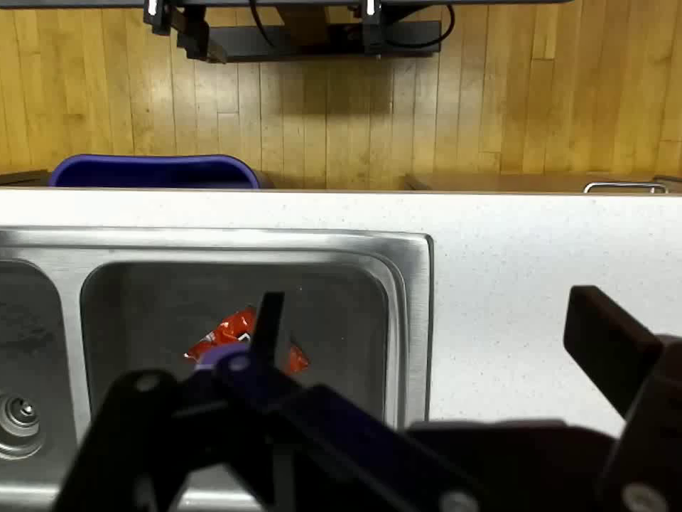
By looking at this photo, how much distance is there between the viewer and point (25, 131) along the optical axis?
1402mm

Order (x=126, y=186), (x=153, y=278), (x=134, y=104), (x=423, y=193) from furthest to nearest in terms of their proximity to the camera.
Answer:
(x=134, y=104), (x=126, y=186), (x=153, y=278), (x=423, y=193)

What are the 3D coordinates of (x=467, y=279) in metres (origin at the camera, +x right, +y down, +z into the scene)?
(0.140, 0.027, 0.584)

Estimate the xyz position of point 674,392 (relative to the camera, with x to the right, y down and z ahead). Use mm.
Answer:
(61, 25, 97)

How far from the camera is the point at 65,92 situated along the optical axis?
1.38 meters

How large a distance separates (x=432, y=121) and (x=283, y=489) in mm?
1365

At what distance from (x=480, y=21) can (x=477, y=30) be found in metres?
0.02

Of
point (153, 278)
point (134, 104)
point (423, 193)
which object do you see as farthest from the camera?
point (134, 104)

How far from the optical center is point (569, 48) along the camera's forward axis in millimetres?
1338

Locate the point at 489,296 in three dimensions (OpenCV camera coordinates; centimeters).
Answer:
(16.6, 4.6, 58.8)

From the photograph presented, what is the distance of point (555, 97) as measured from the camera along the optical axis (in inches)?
53.75

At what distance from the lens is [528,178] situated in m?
1.35

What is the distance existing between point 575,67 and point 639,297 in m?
0.97

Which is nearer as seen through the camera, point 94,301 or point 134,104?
point 94,301

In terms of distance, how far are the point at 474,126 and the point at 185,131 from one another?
77.3 centimetres

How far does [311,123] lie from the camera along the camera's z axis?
1.39 metres

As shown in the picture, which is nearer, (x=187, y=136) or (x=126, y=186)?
(x=126, y=186)

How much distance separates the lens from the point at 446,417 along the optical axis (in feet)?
2.03

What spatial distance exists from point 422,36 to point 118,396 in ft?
4.44

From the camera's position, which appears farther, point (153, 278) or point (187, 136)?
point (187, 136)

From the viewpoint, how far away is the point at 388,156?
140.3cm

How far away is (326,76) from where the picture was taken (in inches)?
53.46

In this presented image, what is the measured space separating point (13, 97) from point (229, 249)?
1184 millimetres
